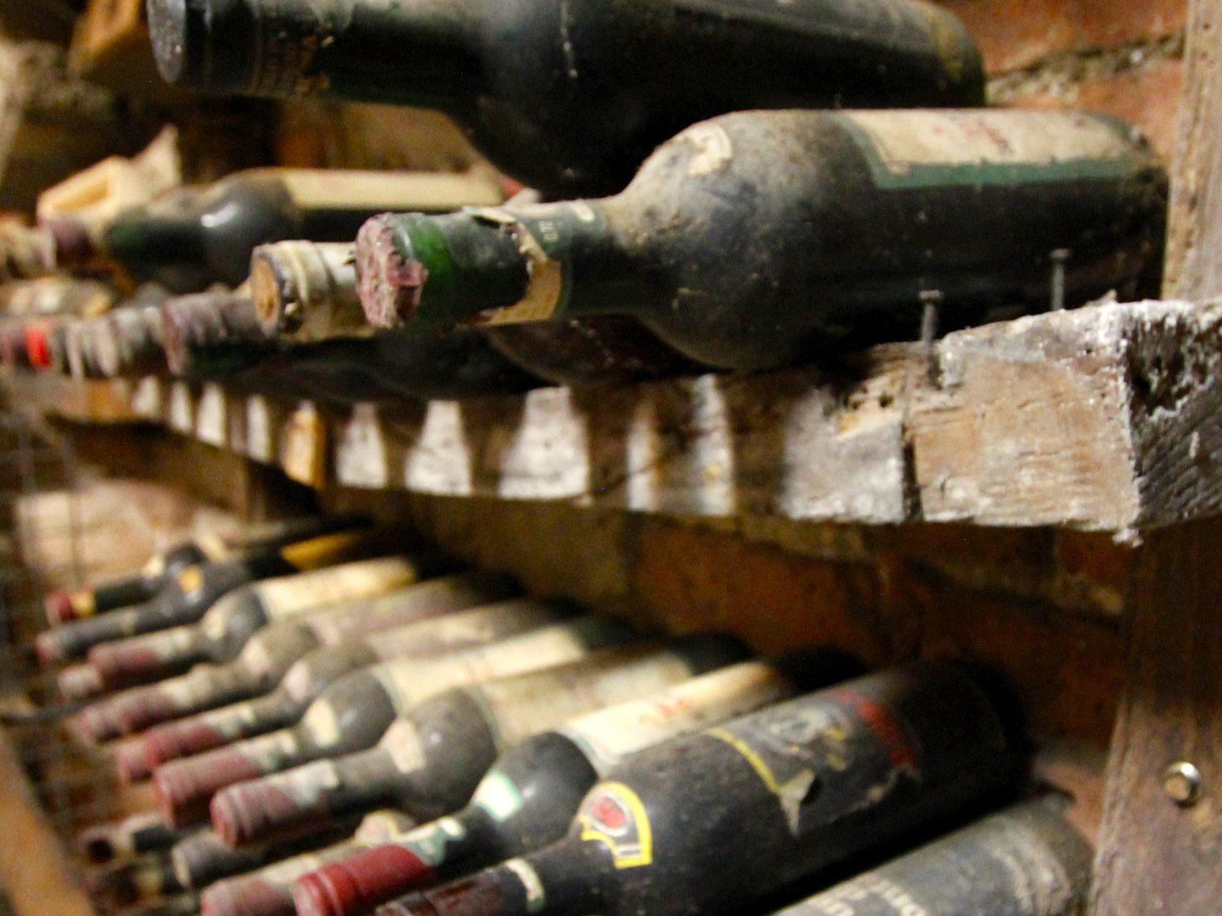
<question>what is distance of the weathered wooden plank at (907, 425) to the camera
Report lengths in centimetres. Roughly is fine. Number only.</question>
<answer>38</answer>
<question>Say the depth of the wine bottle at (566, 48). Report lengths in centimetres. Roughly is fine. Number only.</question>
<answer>42</answer>
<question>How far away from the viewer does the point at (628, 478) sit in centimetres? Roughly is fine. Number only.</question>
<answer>48</answer>
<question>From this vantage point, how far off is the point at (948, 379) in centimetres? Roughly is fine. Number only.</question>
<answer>36</answer>
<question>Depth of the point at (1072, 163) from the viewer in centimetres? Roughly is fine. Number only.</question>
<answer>47</answer>
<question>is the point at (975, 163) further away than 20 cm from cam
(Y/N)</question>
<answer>Y</answer>
